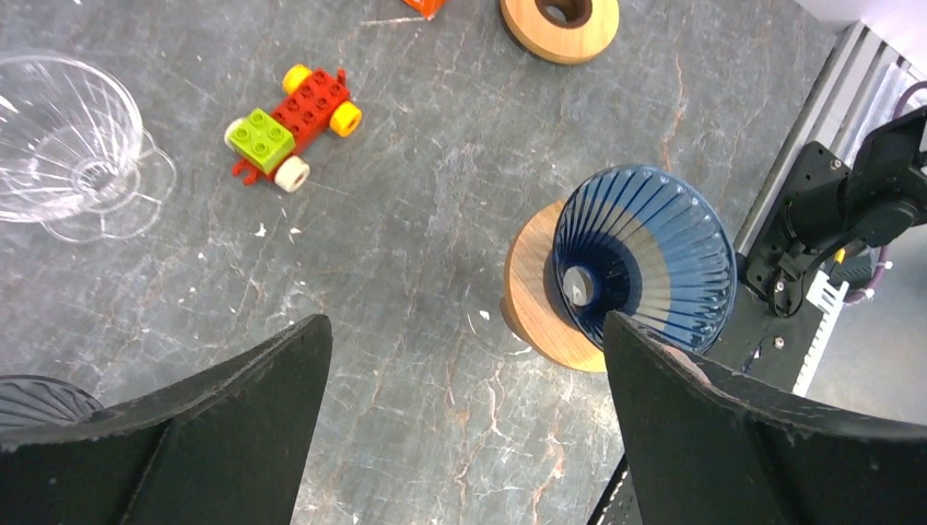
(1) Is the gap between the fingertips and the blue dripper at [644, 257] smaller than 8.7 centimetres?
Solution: no
